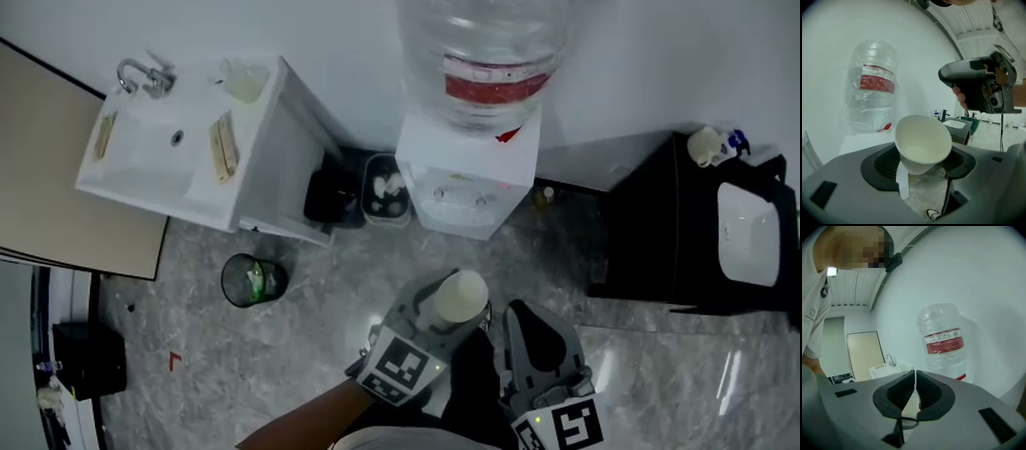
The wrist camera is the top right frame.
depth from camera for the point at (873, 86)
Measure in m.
0.221 meters.
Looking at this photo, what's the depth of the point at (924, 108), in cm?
76.5 centimeters.
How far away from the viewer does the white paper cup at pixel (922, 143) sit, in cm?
9.5 centimeters.
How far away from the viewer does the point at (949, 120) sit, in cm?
103.1 centimeters.
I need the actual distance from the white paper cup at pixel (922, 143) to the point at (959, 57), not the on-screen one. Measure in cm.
283.4 centimeters.
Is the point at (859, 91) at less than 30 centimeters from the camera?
Yes.
